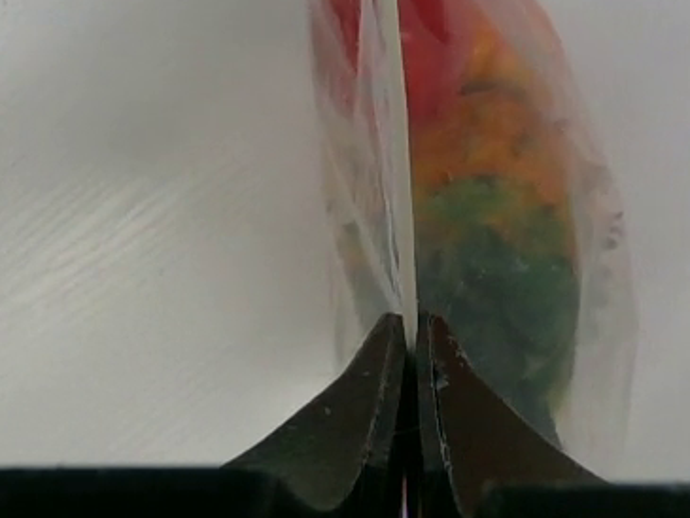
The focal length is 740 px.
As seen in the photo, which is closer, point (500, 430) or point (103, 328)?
point (500, 430)

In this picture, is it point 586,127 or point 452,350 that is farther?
point 586,127

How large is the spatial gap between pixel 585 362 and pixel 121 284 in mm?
228

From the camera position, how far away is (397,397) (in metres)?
0.10

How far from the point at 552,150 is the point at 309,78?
0.12m

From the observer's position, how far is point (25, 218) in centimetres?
33.8

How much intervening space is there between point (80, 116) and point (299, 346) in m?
0.14

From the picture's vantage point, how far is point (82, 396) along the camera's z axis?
1.140 feet

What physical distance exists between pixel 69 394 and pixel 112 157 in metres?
0.11

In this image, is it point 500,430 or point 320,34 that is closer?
point 500,430

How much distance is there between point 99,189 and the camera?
13.43 inches

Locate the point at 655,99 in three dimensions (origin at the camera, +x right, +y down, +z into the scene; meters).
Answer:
(0.162, -0.083, 0.368)

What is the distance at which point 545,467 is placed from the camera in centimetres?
7.6

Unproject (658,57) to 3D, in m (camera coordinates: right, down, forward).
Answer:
(0.164, -0.105, 0.367)

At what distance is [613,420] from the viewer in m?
0.38

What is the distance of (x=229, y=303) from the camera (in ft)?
1.15

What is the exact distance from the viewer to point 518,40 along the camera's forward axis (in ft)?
1.17
